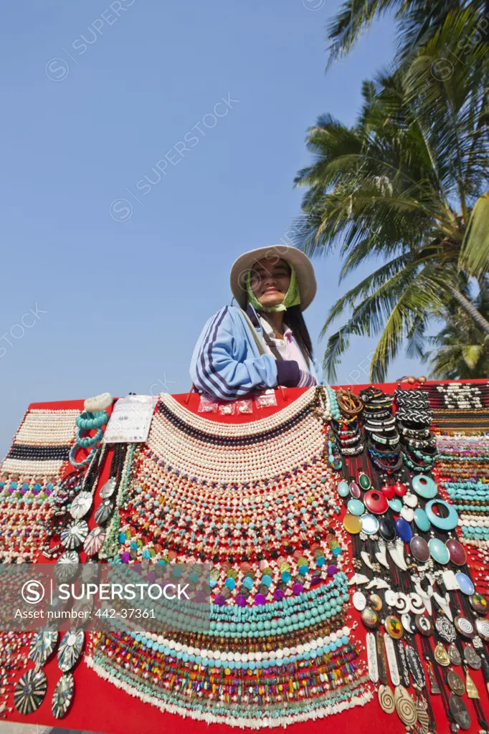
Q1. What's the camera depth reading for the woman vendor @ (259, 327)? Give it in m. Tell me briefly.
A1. 1.494 meters from the camera.

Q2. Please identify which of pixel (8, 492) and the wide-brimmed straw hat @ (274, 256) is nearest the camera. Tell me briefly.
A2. Looks like pixel (8, 492).

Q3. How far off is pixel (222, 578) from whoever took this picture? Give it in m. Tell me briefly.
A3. Depth: 0.910 meters.

